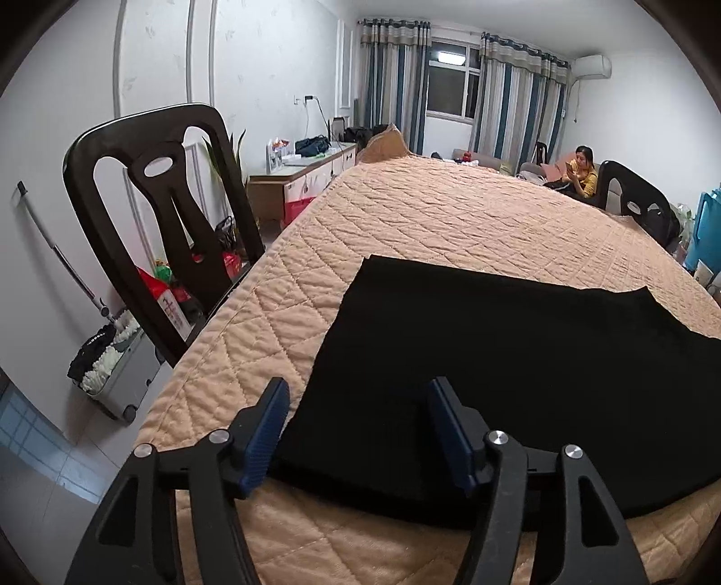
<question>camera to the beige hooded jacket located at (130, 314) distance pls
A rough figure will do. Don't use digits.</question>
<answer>Can't see any beige hooded jacket</answer>
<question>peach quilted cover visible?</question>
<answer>Yes</answer>
